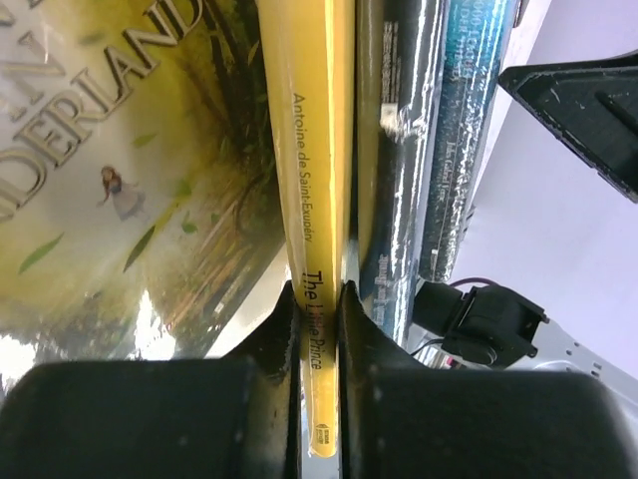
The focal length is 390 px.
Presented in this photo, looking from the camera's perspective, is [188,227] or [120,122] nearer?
[120,122]

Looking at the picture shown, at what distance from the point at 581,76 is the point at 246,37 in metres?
0.157

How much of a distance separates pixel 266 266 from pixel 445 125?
0.117m

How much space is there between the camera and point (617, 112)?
184 millimetres

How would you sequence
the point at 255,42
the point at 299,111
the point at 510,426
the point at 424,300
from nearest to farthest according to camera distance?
1. the point at 510,426
2. the point at 299,111
3. the point at 255,42
4. the point at 424,300

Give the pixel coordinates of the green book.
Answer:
[120,170]

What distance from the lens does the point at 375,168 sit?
0.458 feet

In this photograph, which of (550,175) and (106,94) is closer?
(106,94)

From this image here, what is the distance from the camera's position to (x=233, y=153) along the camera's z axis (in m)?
0.150

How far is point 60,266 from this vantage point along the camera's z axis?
10.6 centimetres

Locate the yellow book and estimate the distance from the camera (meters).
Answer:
(311, 149), 0.092 meters

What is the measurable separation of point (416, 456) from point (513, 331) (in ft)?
1.408

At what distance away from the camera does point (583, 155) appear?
0.634ft

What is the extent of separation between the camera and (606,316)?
66.1 centimetres

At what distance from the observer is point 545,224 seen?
0.668 meters

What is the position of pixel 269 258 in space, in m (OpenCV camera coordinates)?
(-0.029, 0.009, 0.209)

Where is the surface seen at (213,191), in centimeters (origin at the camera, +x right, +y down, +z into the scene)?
(-4.2, -1.9, 14.9)

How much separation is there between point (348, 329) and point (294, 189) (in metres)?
0.038

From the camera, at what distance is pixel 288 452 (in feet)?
0.272
